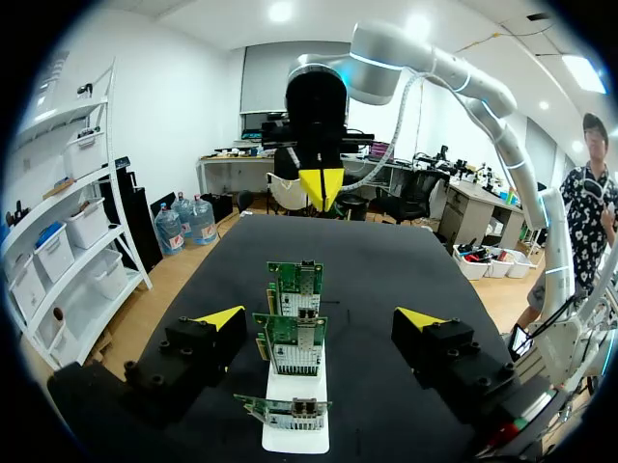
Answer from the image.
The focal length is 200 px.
(1) Looking at this photo, what's the depth of the spot at pixel (203, 319)? (in centimetres)
Solution: About 8 cm
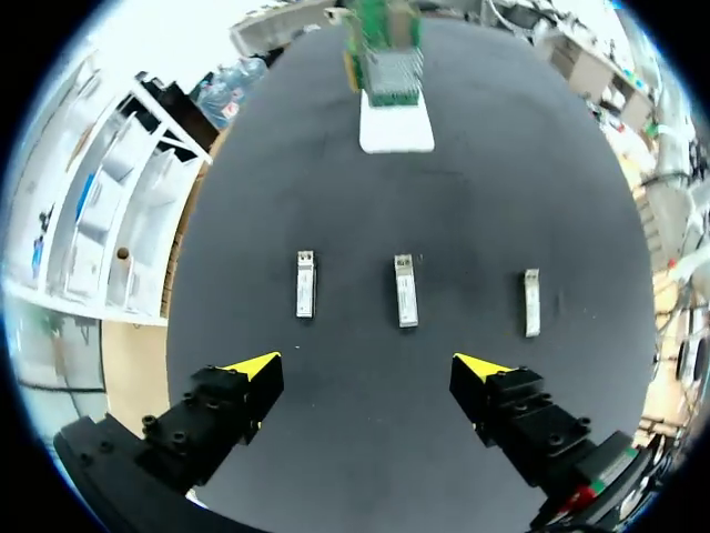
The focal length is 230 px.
(2) Looking at this photo, what's the depth of the spot at pixel (515, 375)? (in centimetres)
Solution: About 6 cm
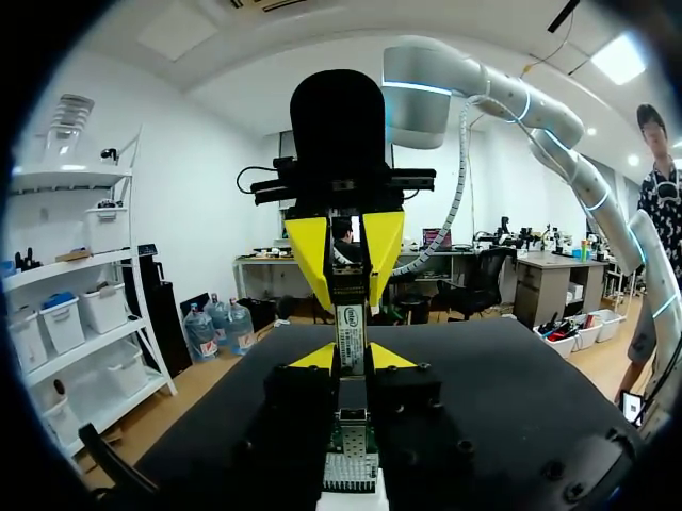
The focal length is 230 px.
(3) Looking at this photo, what's the depth of the spot at pixel (420, 193)? (in centimetres)
Solution: About 277 cm
